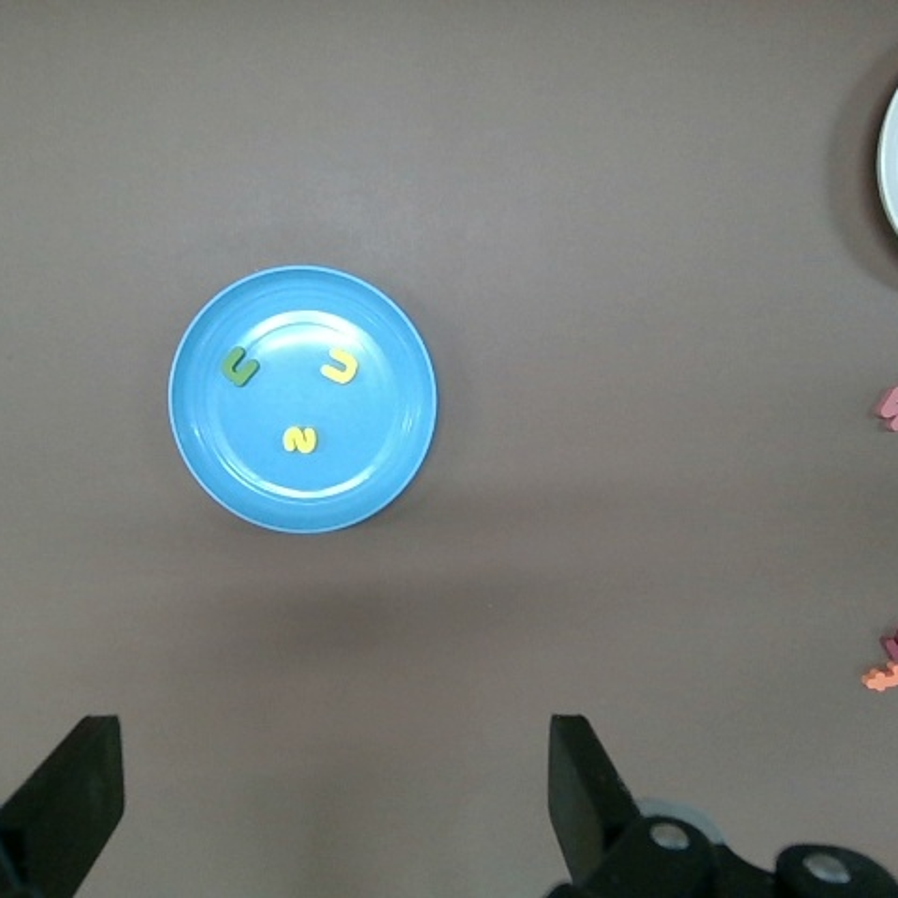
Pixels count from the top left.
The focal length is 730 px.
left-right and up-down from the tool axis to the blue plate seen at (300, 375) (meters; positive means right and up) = [-0.053, 0.090]
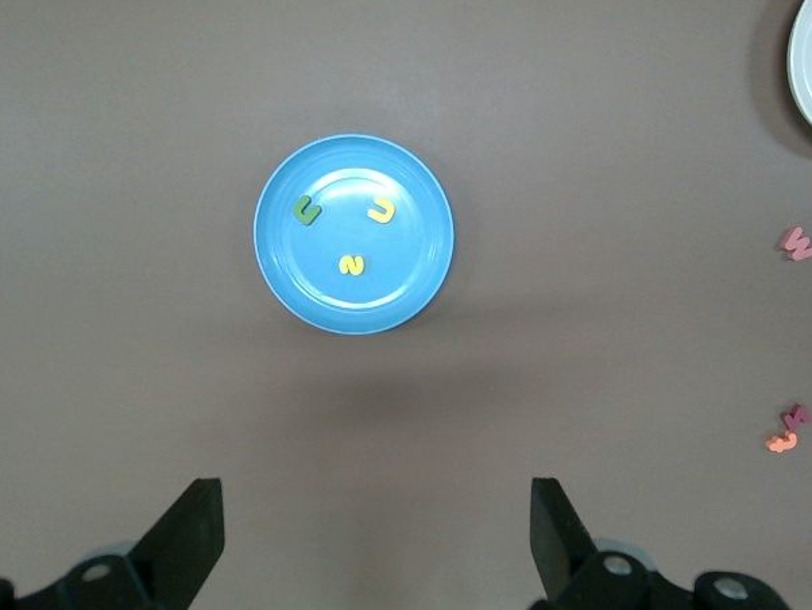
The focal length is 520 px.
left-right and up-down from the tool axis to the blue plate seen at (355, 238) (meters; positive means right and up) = [-0.047, 0.084]
